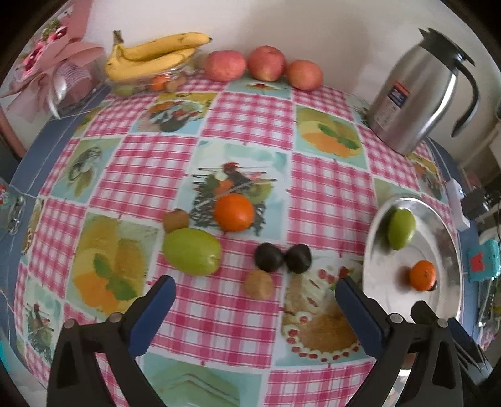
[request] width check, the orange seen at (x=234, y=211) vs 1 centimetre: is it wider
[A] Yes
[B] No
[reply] [A]
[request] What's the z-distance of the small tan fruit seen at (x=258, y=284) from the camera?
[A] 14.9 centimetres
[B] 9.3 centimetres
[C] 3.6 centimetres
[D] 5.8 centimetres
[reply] [A]
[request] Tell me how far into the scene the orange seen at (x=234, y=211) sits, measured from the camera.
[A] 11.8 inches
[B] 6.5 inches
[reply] [B]
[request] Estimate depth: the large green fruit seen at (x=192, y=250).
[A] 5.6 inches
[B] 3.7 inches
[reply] [A]
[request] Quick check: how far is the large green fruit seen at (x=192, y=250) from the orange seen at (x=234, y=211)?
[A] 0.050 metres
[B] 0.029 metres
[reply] [A]
